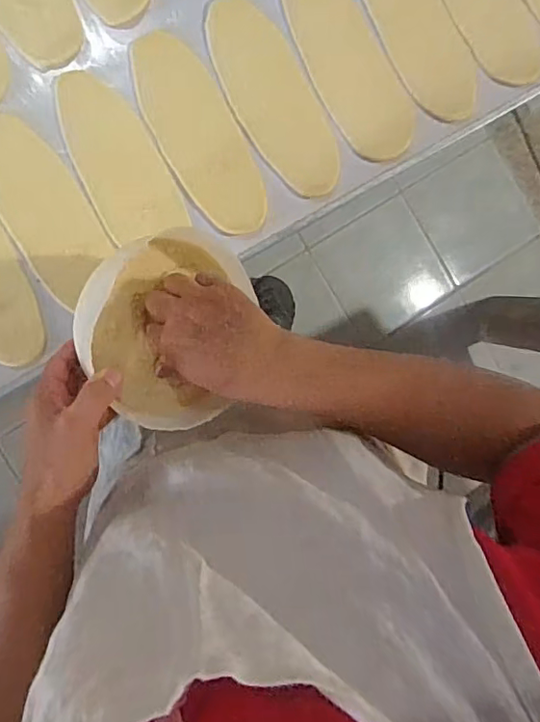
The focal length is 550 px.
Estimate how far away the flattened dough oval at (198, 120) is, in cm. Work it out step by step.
Edges: (147, 33), (254, 233)
Actual span ≈ 24.2 cm
Span in the image = √((254 - 147)² + (233 - 33)²) = 227 px
Distance = focal length · actual span / span in the image = 550 · 24.2 / 227 = 58.6 cm
